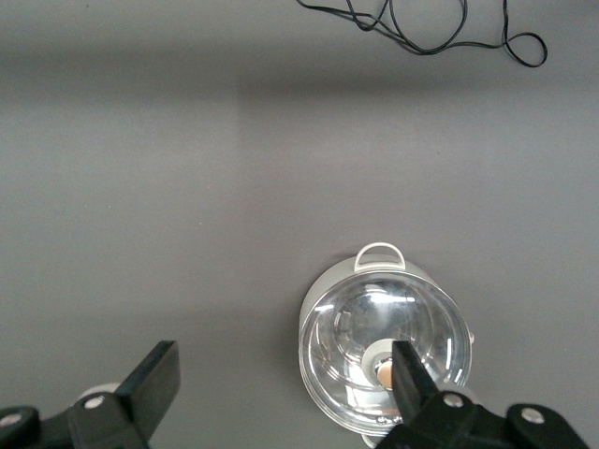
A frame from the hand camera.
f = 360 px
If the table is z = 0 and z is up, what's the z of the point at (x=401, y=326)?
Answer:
2.8 centimeters
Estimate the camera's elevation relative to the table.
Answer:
62.2 centimeters
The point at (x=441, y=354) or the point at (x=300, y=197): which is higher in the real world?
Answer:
the point at (x=441, y=354)
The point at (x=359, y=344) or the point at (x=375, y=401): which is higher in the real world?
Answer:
the point at (x=375, y=401)
